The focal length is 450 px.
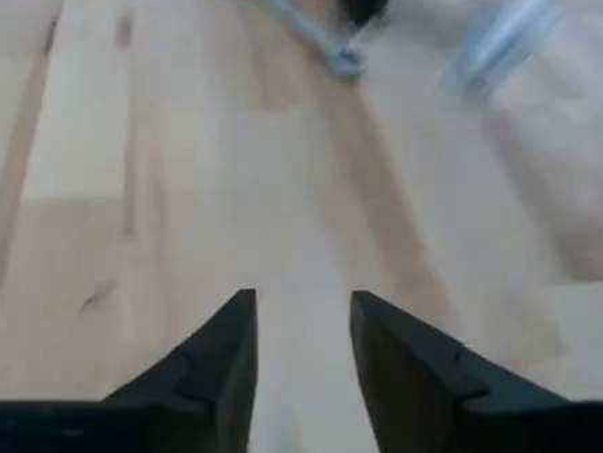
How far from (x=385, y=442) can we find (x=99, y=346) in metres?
0.113

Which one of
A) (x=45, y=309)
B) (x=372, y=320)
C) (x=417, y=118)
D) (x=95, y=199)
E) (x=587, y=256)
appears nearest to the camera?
(x=372, y=320)

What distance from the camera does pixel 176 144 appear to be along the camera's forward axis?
0.224 metres

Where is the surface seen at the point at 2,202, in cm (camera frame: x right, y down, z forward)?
(-13.0, -1.0, 18.5)

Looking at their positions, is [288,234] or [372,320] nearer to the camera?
[372,320]

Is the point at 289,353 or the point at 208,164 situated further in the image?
the point at 208,164

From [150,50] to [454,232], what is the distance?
0.201m

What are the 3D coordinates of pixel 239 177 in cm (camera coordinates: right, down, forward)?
(-3.0, -2.3, 21.8)

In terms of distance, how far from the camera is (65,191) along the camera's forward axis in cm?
19.4

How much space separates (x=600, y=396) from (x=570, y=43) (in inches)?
11.16

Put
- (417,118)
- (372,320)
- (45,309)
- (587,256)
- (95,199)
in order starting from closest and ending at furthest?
1. (372,320)
2. (45,309)
3. (95,199)
4. (587,256)
5. (417,118)

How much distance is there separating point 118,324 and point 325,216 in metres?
0.103

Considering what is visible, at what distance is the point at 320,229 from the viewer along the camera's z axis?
20.8cm

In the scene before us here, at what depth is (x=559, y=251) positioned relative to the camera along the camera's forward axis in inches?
8.91

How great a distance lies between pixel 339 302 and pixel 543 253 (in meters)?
0.108

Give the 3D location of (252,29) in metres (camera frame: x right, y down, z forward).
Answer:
(-0.032, -0.129, 0.298)

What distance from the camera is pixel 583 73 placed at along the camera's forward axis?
0.335 metres

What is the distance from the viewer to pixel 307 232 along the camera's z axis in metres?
0.205

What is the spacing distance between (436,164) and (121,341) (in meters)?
0.181

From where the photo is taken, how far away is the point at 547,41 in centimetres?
35.5

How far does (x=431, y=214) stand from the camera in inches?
8.89

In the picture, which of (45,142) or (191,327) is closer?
(191,327)

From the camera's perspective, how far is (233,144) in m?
0.230
